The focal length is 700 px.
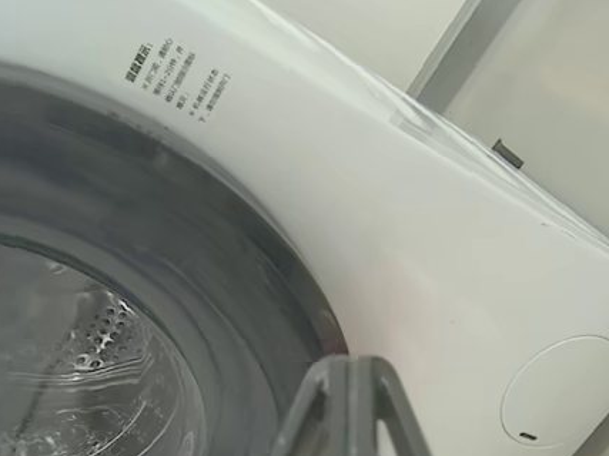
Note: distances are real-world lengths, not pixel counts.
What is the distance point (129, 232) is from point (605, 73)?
0.68 meters

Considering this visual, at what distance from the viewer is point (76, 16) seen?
404 millimetres

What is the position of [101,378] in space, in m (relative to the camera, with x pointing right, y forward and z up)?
(-0.151, 0.531, -0.113)

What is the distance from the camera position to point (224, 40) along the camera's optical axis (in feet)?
1.39

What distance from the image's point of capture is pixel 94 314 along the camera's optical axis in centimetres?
51.1

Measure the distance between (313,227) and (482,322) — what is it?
156 millimetres

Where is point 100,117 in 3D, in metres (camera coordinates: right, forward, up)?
(-0.107, 0.402, 0.057)

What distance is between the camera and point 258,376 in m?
0.47

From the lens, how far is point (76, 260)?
44.3cm

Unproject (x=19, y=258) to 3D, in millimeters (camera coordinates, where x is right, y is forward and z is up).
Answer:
(-185, 483, -22)

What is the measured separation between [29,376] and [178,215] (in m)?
0.20

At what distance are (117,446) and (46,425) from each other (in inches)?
2.14

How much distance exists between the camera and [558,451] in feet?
1.91

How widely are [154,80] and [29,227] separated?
11.1 centimetres

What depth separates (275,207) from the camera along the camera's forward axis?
0.46 meters

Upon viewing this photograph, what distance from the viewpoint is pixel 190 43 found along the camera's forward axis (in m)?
0.42

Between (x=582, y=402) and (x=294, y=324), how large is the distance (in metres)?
0.28

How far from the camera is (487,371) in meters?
0.53
